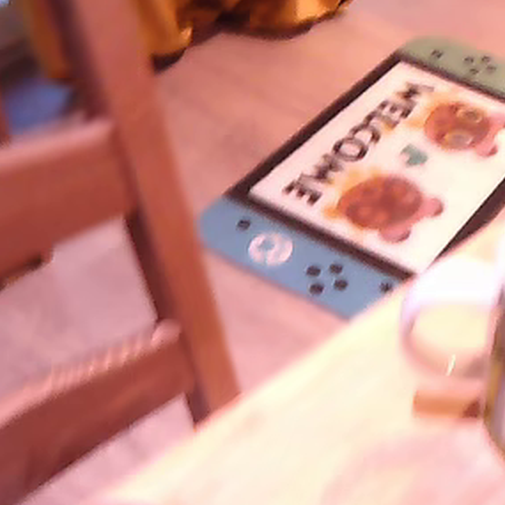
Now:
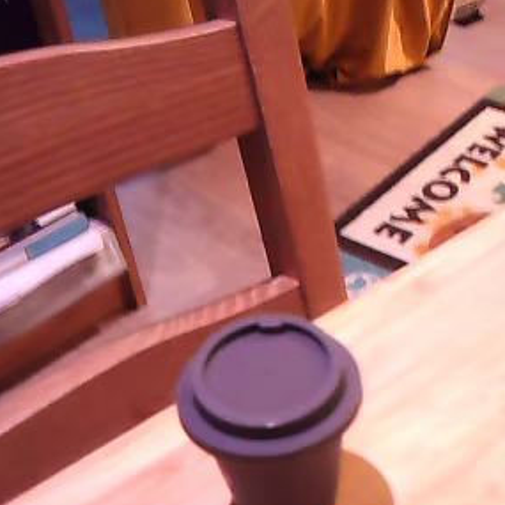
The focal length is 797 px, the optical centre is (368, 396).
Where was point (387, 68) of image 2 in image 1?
[299, 15]
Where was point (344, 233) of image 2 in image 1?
[254, 191]
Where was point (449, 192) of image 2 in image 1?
[358, 151]
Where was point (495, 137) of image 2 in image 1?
[406, 94]
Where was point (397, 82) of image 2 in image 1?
[311, 29]
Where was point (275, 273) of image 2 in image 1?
[159, 318]
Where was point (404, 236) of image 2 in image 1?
[313, 197]
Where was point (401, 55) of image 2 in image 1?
[314, 1]
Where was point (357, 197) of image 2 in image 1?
[267, 153]
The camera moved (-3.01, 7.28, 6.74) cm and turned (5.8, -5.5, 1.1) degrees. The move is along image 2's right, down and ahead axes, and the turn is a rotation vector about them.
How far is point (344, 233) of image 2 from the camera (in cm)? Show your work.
In image 1: (254, 191)
Lens distortion: small
Without the rotation = (254, 191) rotated by (-5.8, 5.5, -1.1) degrees = (330, 278)
Disparity in y = 278 - 233 = 45 px
Pixels from centre = 278 - 396 = -118 px
Depth = (focal length · move down - pixels from centre · move ahead) / disparity = (797 · 7.28 - (-118) · 6.74) / 45 = (5802.16 - (-795.32)) / 45 = 6597.48 / 45 = 146.6 cm
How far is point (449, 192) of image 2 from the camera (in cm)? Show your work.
In image 1: (358, 151)
Lens distortion: small
Without the rotation = (358, 151) rotated by (-5.8, 5.5, -1.1) degrees = (430, 236)
Disparity in y = 236 - 192 = 44 px
Pixels from centre = 236 - 396 = -160 px
Depth = (focal length · move down - pixels from centre · move ahead) / disparity = (797 · 7.28 - (-160) · 6.74) / 44 = (5802.16 - (-1078.4)) / 44 = 6880.56 / 44 = 156.4 cm
